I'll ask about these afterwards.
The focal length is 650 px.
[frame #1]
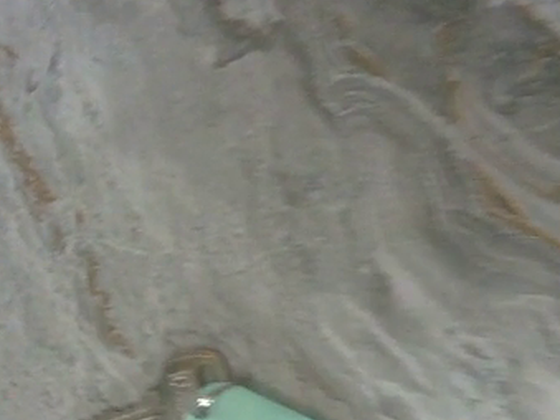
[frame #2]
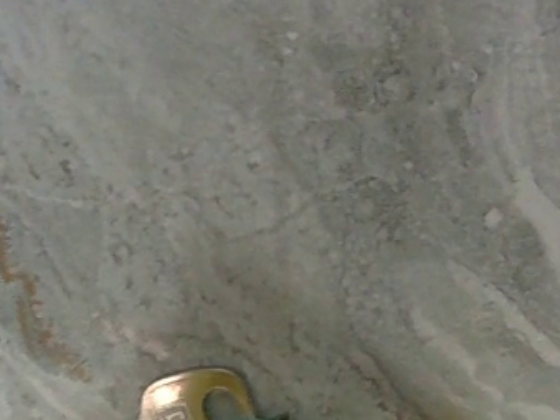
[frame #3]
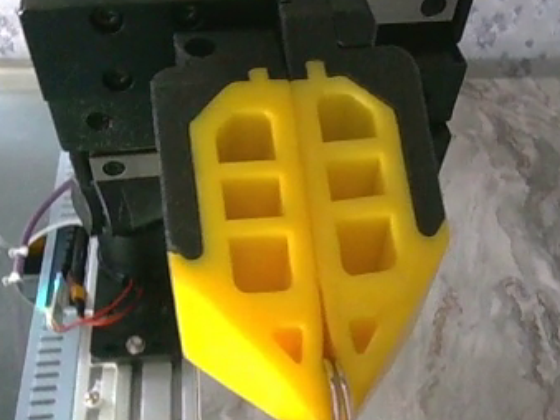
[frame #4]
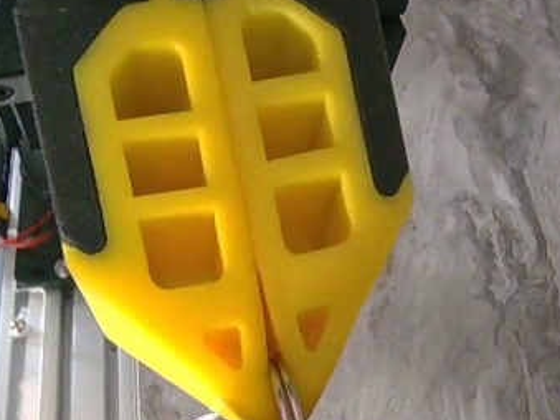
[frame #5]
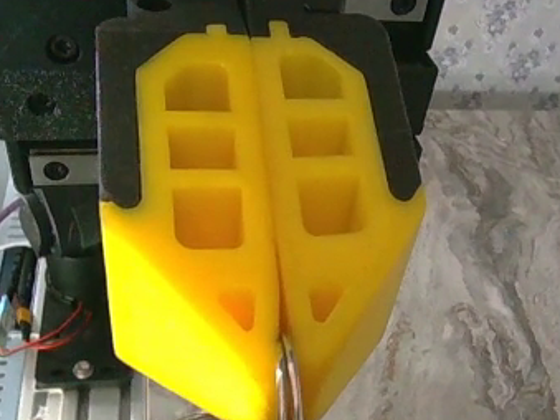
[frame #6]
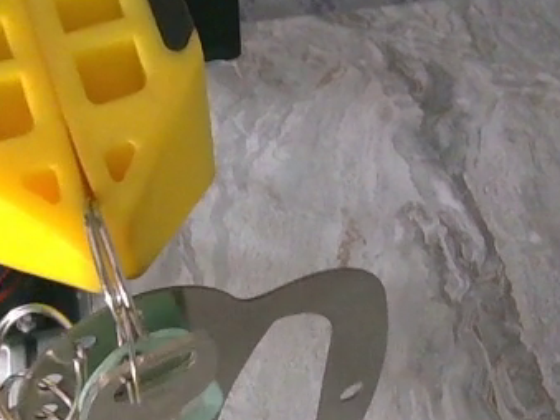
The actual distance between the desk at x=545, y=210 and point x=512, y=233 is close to 0.045 meters.
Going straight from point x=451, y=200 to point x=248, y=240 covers 0.183 meters.
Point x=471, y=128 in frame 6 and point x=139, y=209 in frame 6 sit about 0.574 meters from each other.
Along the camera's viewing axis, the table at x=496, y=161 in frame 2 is 0.096 meters out.
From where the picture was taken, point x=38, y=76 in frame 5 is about 0.134 meters away.
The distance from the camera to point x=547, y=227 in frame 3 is 0.610 meters.
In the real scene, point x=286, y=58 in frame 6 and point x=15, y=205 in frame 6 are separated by 0.617 meters, point to point.
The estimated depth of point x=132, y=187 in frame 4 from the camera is 0.094 meters.
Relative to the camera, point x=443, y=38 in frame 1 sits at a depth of 0.174 meters.
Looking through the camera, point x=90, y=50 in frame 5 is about 0.132 meters away.
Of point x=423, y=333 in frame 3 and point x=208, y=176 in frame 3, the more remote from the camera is point x=423, y=333 in frame 3.
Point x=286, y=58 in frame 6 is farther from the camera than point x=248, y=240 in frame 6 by 0.161 meters.
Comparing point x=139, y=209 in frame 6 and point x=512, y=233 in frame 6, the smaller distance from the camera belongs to point x=139, y=209 in frame 6.
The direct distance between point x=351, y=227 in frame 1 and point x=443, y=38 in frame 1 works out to 0.056 meters.
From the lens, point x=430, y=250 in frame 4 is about 0.504 meters away.
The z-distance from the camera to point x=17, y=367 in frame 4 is 0.419 meters.
